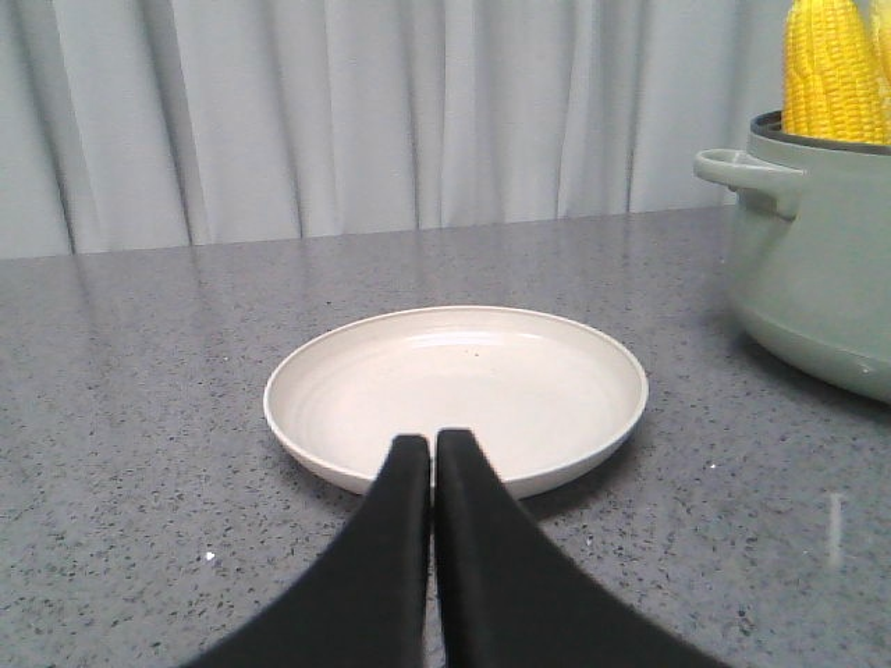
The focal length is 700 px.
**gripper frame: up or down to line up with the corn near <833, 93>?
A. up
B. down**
A.

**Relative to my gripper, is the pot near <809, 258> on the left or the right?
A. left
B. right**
B.

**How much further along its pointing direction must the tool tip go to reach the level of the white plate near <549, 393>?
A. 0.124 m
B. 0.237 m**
B.

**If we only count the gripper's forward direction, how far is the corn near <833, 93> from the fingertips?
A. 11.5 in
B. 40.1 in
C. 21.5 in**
A.

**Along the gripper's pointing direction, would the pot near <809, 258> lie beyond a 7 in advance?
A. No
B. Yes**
B.

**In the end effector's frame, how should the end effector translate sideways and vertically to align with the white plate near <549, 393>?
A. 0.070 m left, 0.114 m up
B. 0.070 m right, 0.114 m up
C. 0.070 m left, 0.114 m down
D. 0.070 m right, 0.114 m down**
D.

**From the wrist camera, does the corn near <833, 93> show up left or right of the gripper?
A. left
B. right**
B.

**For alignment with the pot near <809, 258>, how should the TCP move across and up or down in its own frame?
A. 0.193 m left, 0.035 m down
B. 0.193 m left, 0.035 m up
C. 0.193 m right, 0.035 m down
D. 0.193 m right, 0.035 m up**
C.

